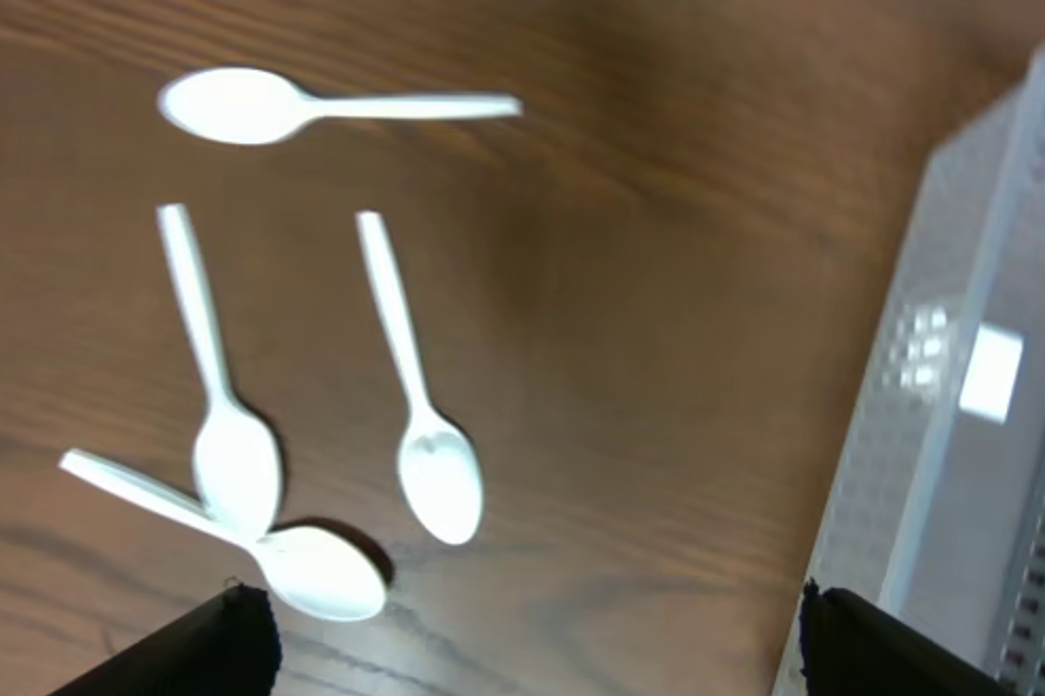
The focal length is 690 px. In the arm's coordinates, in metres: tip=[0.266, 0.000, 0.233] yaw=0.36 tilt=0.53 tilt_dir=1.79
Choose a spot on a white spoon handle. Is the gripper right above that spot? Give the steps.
White spoon handle: pixel (176, 229)
Spot straight below the gripper: (488, 484)
Gap right in the image ≈ -0.155 m
Gap up in the image ≈ 0.124 m
Image right, in the arm's axes = (cos(yaw), sin(yaw)) = (cos(0.36), sin(0.36)) = (0.936, 0.352)
Image up, in the arm's axes = (-sin(yaw), cos(yaw)) = (-0.352, 0.936)
Move = gap right · image right + gap up · image up = -0.155 · (0.936, 0.352) + 0.124 · (-0.352, 0.936) = (-0.189, 0.062) m
Goal = tip + move = (0.266, 0.000) + (-0.189, 0.062) = (0.077, 0.062) m
Distance to move = √((-0.189)² + 0.062²) = 0.199 m
Lined up (within 0.02 m)? 0.199 ≥ 0.02, so no
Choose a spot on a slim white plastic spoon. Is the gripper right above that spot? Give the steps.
Slim white plastic spoon: pixel (322, 574)
Spot straight below the gripper: (488, 484)
Gap right in the image ≈ -0.079 m
Gap up in the image ≈ -0.042 m
Image right, in the arm's axes = (cos(yaw), sin(yaw)) = (cos(0.36), sin(0.36)) = (0.936, 0.352)
Image up, in the arm's axes = (-sin(yaw), cos(yaw)) = (-0.352, 0.936)
Move = gap right · image right + gap up · image up = -0.079 · (0.936, 0.352) + (-0.042) · (-0.352, 0.936) = (-0.059, -0.067) m
Goal = tip + move = (0.266, 0.000) + (-0.059, -0.067) = (0.207, -0.067) m
Distance to move = √((-0.059)² + (-0.067)²) = 0.089 m
Lined up (within 0.02 m)? 0.089 ≥ 0.02, so no
